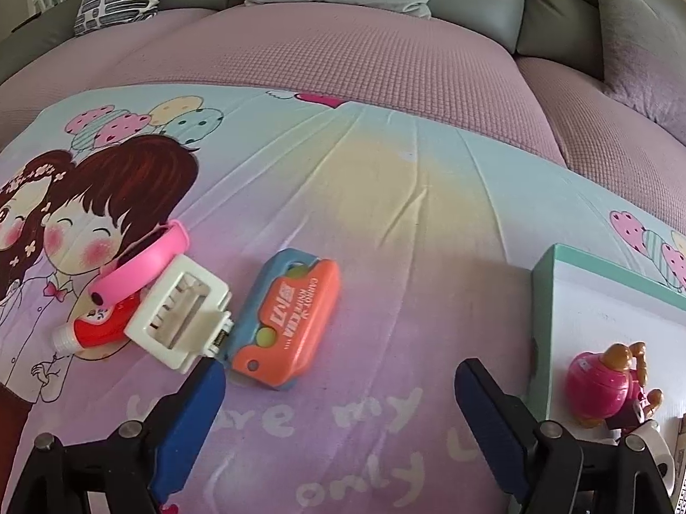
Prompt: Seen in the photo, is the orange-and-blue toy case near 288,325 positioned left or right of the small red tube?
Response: right

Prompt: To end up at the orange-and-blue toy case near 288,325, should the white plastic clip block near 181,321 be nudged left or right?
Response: right

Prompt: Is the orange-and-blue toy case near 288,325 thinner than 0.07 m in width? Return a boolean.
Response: True

